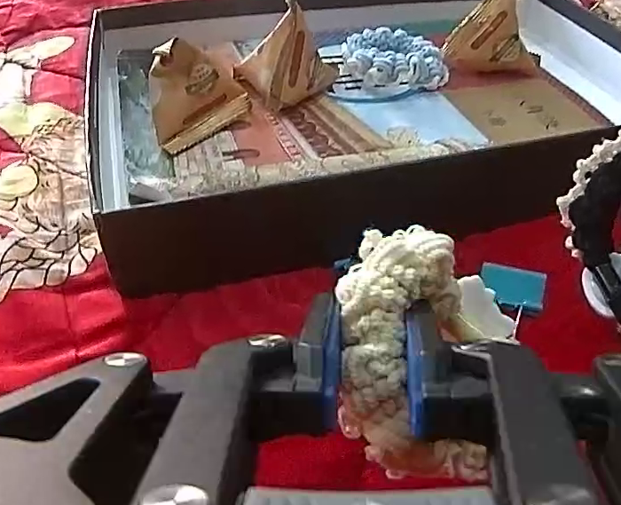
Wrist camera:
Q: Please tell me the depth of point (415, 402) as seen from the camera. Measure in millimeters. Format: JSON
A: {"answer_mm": 105}
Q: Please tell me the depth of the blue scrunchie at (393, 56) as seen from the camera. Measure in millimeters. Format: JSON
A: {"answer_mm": 355}
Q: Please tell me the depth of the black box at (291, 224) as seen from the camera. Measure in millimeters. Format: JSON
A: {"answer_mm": 245}
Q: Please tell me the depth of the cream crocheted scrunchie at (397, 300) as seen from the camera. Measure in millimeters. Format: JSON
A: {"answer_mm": 146}
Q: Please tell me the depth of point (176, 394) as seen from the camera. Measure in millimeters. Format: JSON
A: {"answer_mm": 97}
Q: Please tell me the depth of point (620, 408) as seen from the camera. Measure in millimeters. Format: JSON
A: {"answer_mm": 83}
